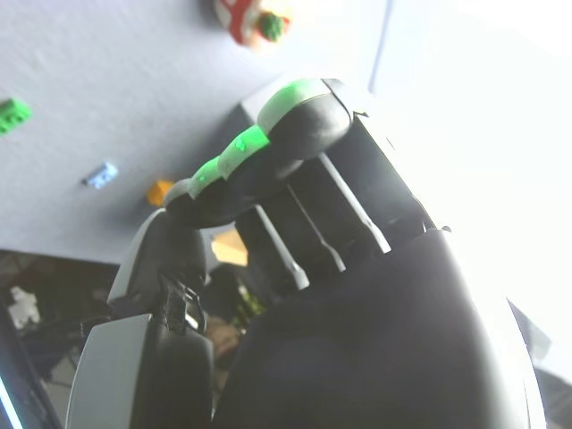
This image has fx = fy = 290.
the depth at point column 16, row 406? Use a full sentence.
Point column 16, row 406 sits 17.8 inches from the camera.
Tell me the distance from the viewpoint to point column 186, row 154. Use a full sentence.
The range from the camera to point column 186, row 154 is 16.4 inches.
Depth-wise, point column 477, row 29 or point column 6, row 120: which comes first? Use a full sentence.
Comparing point column 477, row 29 and point column 6, row 120, the smaller distance from the camera belongs to point column 6, row 120.
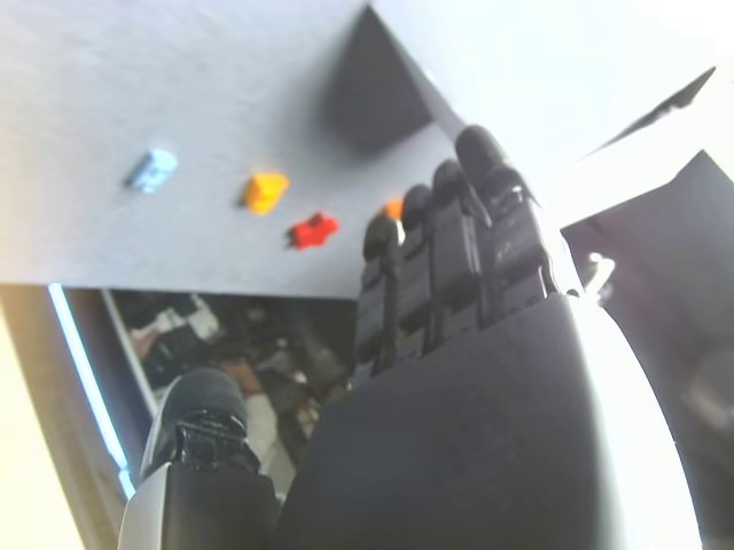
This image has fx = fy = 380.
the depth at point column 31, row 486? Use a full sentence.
Point column 31, row 486 sits 15.6 inches from the camera.
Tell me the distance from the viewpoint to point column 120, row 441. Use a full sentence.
The range from the camera to point column 120, row 441 is 19.9 inches.
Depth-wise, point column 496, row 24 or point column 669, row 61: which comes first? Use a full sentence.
Comparing point column 496, row 24 and point column 669, row 61, the smaller distance from the camera belongs to point column 669, row 61.
